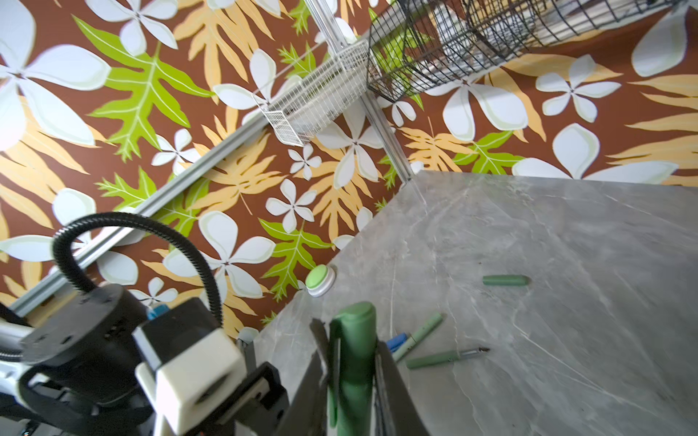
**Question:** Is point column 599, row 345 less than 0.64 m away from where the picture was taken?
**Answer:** yep

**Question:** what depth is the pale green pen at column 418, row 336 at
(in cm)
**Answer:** 39.8 cm

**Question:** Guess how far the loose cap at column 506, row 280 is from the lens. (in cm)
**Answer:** 38.4 cm

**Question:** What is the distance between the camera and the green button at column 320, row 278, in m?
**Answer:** 0.648 m

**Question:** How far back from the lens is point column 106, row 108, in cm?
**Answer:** 51.2 cm

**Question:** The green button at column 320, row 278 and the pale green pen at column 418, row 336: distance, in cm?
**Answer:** 31.3 cm

